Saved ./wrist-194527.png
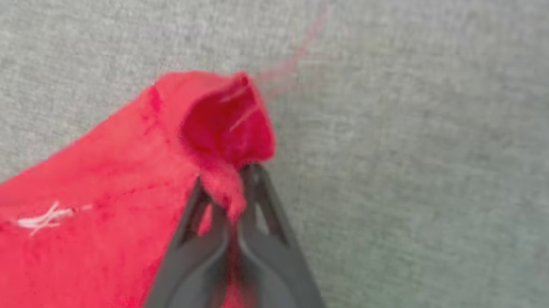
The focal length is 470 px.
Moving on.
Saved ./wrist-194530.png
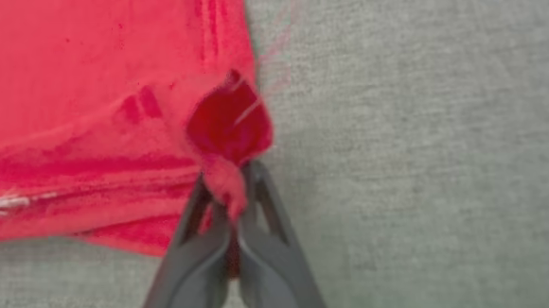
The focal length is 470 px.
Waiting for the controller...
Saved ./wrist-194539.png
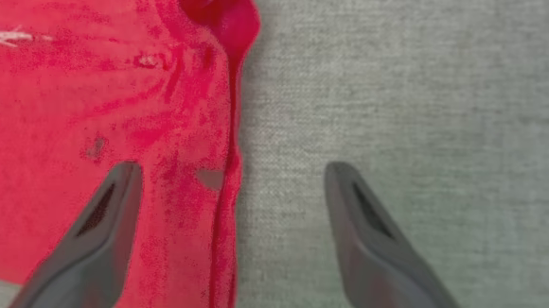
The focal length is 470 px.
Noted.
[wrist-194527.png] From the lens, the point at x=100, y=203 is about thirteen centimetres away.
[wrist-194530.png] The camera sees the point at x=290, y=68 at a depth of fourteen centimetres.
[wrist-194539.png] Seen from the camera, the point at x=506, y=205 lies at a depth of twelve centimetres.
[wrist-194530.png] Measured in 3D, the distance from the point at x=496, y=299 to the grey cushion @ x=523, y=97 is five centimetres.
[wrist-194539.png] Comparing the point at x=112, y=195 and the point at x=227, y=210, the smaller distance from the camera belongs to the point at x=112, y=195.
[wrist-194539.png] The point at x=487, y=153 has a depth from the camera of thirteen centimetres.
